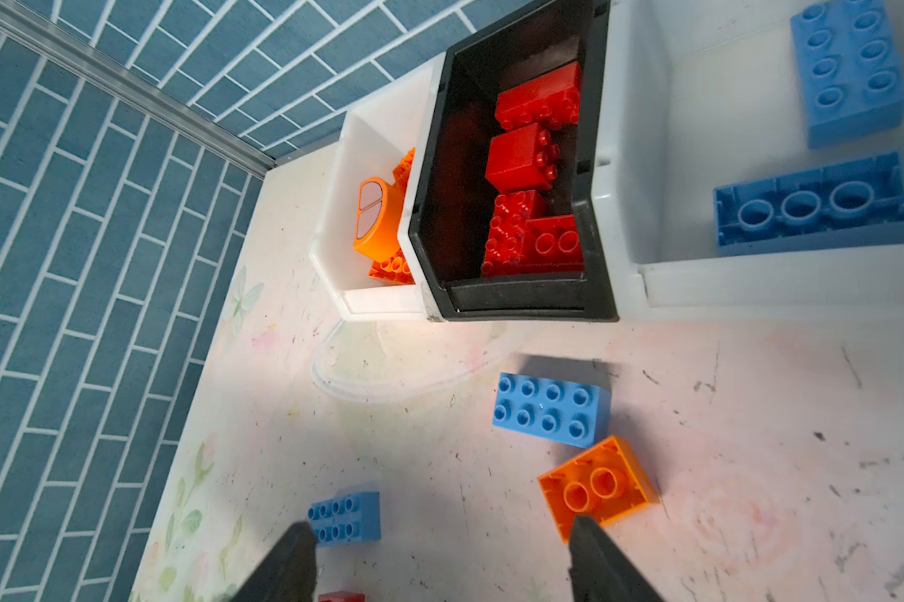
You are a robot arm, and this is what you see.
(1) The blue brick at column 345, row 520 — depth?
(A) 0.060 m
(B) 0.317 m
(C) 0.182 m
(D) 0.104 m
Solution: B
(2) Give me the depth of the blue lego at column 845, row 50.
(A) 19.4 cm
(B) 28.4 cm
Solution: A
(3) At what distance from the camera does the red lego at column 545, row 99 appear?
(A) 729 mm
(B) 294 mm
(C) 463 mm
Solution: B
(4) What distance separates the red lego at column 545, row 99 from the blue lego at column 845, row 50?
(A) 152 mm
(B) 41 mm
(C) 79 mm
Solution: A
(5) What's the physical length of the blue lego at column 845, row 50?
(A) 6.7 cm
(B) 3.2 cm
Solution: A
